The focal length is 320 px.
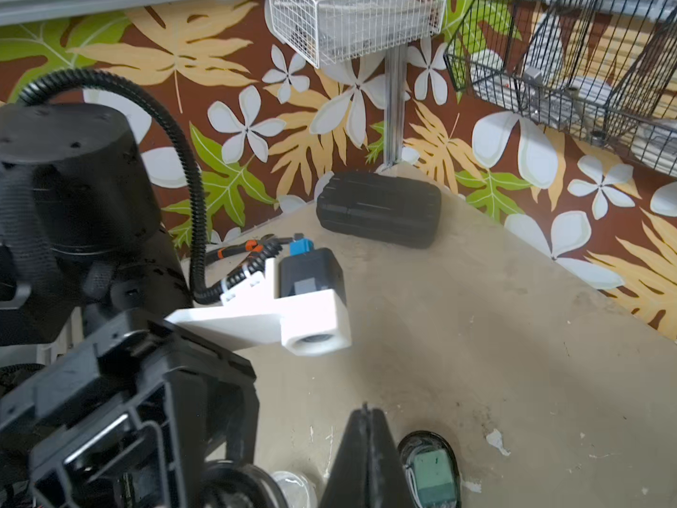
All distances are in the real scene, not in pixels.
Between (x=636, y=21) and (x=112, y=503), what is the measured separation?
0.626 m

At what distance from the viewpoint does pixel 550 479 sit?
36.7cm

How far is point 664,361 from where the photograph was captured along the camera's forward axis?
437 mm

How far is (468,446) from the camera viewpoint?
1.312 ft

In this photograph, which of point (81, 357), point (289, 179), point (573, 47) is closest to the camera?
point (81, 357)

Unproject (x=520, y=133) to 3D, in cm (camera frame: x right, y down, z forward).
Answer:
(33.4, -20.5, 55.2)

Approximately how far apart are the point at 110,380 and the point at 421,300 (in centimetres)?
47.7

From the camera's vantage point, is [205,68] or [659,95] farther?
[205,68]

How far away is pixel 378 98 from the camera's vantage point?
0.775 m

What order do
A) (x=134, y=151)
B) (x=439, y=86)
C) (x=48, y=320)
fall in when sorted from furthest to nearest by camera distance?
(x=439, y=86)
(x=48, y=320)
(x=134, y=151)

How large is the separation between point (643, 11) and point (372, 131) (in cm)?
55.2

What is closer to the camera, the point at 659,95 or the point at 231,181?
the point at 659,95

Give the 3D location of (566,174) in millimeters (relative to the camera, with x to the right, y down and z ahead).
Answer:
(390, -127, 510)

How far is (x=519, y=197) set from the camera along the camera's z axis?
1.998 ft

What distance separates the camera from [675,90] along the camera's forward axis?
1.144 feet

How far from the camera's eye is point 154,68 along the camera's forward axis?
1.678 feet

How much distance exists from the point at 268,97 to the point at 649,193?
651 millimetres

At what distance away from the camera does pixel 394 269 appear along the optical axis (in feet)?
1.976

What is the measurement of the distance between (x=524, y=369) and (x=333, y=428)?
286mm

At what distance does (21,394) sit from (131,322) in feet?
0.158

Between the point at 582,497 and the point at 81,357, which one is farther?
the point at 582,497

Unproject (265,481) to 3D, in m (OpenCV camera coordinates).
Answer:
(-0.032, 0.094, 0.148)

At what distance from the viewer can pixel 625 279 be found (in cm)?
49.6
